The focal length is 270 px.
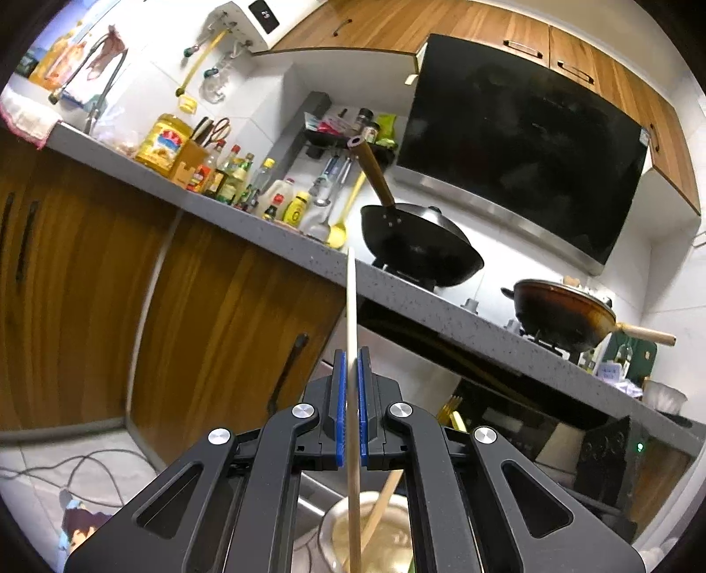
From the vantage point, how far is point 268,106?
91.9cm

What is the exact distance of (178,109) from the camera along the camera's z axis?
680 mm

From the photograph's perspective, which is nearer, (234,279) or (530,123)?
(234,279)

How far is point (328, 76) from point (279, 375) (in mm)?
1181

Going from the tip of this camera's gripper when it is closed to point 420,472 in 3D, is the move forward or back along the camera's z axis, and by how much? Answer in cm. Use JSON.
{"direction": "back", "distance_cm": 7.7}

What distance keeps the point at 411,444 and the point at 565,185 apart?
3.286 feet

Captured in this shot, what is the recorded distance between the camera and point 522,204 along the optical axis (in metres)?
0.764

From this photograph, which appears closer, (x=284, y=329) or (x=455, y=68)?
(x=284, y=329)

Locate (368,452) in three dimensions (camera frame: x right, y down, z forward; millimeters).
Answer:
(4, 46, 68)

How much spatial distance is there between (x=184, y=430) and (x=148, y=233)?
18.04 inches

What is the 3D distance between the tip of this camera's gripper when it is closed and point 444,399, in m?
0.283

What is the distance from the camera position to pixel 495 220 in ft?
2.897

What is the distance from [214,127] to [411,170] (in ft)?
2.575

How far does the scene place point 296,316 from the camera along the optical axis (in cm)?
42.4

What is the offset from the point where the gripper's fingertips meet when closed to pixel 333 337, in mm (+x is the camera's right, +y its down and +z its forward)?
(-30, 34, 274)

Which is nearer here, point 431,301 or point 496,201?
point 431,301

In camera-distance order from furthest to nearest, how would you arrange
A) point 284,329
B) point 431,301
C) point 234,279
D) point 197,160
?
point 197,160 → point 234,279 → point 284,329 → point 431,301

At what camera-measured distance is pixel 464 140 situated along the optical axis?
766 millimetres

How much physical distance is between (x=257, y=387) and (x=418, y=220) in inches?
17.82

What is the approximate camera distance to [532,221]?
76.8cm

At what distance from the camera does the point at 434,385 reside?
0.358 m

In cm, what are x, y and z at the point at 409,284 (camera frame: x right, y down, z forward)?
(7.4, -0.9, 35.6)

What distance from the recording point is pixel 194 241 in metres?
0.511

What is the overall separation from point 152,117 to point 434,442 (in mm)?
1202

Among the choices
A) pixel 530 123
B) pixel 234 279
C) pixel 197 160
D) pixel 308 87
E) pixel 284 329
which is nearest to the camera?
pixel 284 329

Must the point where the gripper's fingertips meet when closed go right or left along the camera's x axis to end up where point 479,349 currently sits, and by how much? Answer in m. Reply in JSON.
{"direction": "right", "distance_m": 0.164}

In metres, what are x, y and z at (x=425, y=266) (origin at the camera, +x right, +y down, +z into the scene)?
(0.165, -0.058, 0.609)
